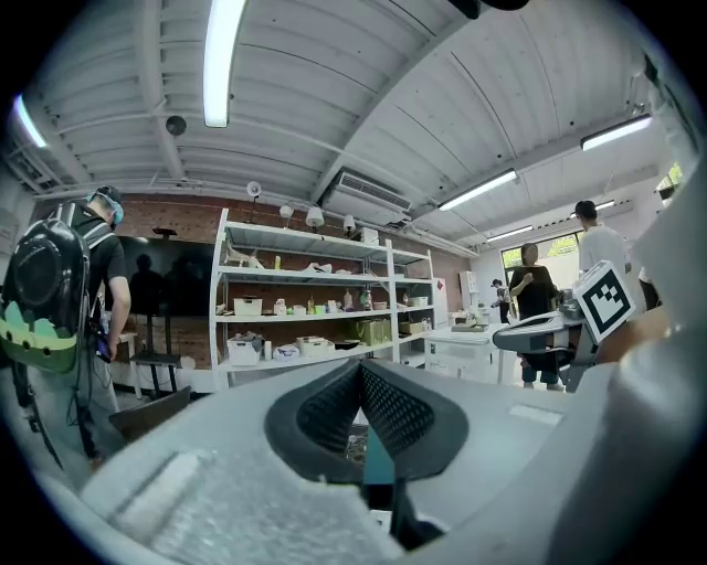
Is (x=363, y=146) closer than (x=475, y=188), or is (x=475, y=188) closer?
(x=363, y=146)

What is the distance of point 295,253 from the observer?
213.7 centimetres

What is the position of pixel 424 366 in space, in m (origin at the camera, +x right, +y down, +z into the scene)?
(1.072, 1.374, 2.317)

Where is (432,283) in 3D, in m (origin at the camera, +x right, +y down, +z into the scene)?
(1.264, 0.067, 2.612)

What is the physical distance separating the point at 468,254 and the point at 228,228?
231.46 inches

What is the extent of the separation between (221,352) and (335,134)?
103.64 inches

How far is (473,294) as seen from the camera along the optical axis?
459.2 cm

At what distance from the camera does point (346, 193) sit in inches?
80.81

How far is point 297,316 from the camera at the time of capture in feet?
4.853

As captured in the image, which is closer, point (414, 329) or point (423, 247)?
point (414, 329)

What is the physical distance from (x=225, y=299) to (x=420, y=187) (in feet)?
10.010

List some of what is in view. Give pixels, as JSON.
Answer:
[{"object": "teal lid", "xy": [378, 464]}]

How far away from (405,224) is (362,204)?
1.015 metres

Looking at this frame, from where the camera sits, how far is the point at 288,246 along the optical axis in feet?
6.321

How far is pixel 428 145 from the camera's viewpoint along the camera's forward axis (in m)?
1.538

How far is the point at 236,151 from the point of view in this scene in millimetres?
1432

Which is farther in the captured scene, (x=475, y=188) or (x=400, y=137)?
(x=475, y=188)

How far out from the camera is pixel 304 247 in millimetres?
2018
